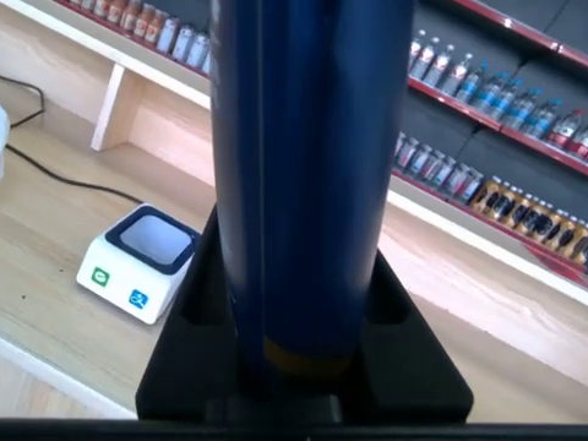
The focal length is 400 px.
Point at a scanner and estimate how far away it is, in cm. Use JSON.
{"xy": [141, 260], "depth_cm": 39.2}
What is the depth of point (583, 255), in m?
1.976
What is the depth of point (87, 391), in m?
0.323
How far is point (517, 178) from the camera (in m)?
2.144
